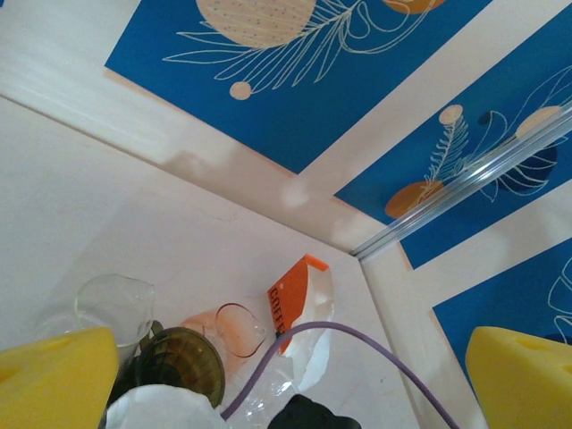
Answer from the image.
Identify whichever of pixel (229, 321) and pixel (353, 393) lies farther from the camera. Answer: pixel (353, 393)
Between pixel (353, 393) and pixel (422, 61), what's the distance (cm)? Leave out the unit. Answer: 63.4
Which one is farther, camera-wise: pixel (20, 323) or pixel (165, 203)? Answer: pixel (165, 203)
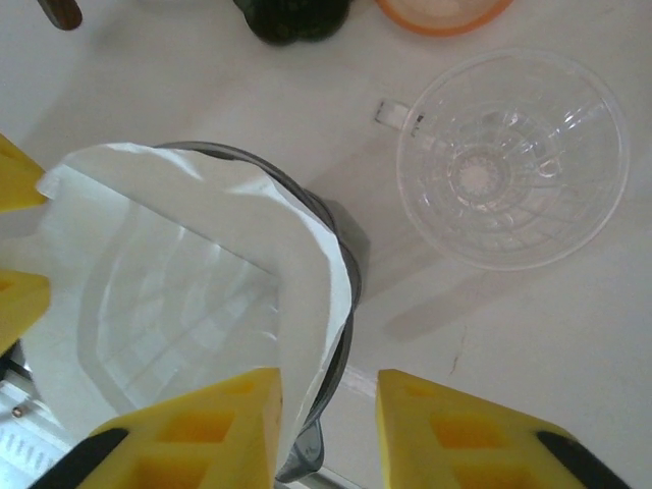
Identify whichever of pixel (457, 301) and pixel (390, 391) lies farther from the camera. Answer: pixel (457, 301)
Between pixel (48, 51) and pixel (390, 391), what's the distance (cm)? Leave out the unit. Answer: 39.0
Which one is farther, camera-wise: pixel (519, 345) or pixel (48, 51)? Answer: pixel (48, 51)
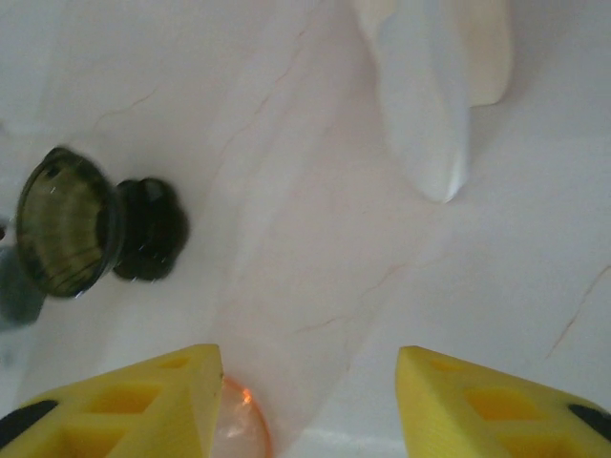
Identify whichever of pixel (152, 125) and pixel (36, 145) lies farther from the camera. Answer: pixel (36, 145)
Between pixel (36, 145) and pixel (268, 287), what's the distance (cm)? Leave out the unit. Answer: 32.4
